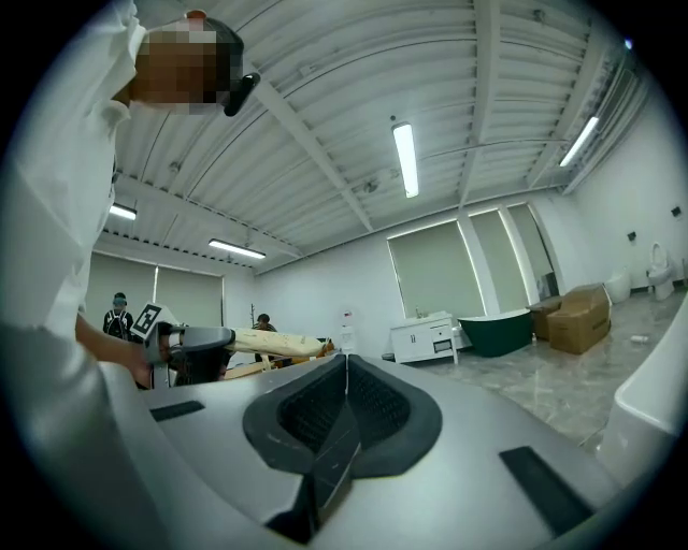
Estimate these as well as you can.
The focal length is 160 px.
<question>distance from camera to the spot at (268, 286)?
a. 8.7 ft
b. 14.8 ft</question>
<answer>b.</answer>
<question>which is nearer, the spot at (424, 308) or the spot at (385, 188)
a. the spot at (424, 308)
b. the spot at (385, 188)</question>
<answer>b.</answer>
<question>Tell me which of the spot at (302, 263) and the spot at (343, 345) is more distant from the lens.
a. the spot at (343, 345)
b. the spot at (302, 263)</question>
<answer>b.</answer>
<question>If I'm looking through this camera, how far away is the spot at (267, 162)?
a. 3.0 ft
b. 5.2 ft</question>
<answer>b.</answer>
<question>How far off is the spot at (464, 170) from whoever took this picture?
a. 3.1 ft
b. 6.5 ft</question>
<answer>b.</answer>
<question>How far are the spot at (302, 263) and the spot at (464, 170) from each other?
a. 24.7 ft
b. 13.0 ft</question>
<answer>b.</answer>
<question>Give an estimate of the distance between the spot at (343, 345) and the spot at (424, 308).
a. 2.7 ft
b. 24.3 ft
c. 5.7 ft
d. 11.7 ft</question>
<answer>c.</answer>
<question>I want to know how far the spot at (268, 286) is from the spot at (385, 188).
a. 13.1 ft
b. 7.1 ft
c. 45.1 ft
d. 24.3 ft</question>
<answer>a.</answer>
